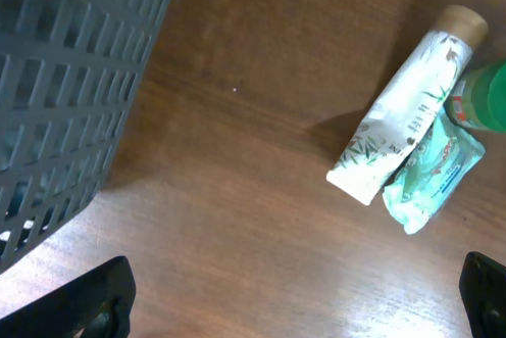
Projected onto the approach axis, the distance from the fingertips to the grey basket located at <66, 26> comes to 11.9 centimetres.
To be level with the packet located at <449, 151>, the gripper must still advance 22.3 centimetres.
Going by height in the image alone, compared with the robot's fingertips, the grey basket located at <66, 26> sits higher.
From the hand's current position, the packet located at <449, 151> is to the right.
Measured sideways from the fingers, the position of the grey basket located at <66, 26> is 12.6 centimetres to the left.
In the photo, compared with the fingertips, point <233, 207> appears higher.
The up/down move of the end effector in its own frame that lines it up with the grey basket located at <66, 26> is 5.7 centimetres up.
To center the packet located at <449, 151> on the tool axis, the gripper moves 14.7 centimetres to the right and 6.7 centimetres down.
